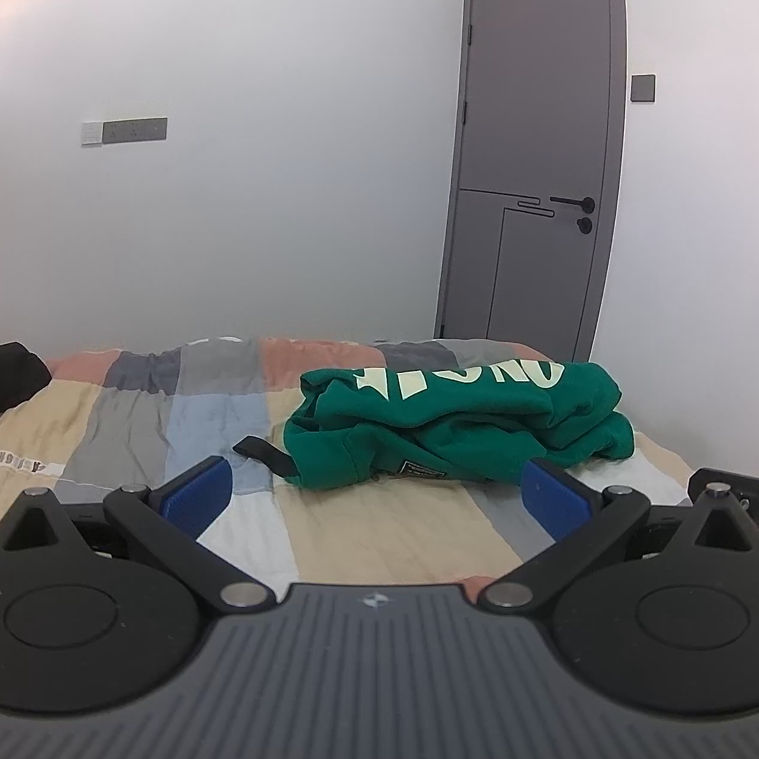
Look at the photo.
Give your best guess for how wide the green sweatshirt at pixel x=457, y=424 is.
0.153 m
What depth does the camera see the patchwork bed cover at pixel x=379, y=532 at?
0.514 m
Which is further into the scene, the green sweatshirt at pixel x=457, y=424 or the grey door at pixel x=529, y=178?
The grey door
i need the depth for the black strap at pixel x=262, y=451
0.593 m
